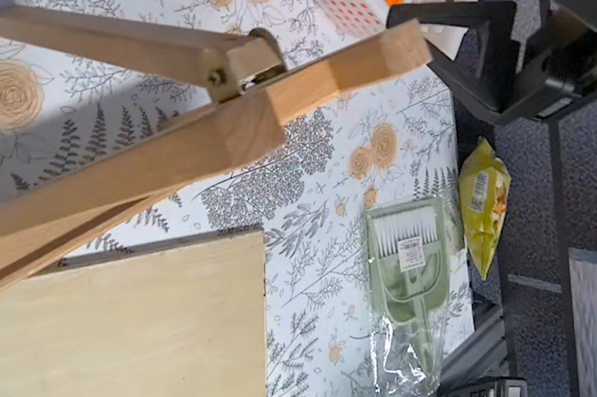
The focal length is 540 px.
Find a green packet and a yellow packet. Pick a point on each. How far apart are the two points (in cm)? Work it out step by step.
Green packet: pixel (405, 258), depth ≈ 58.6 cm
Yellow packet: pixel (480, 192), depth ≈ 63.1 cm
Difference across the image ≈ 11.4 cm
Depth difference = 63.1 − 58.6 = 4.5 cm
Straight-line distance = √(difference across the image² + depth difference²) = √(11.4² + 4.5²) = 12.3 cm
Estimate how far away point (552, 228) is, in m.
0.68
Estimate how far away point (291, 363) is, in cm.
49.2
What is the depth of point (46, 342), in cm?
34.0
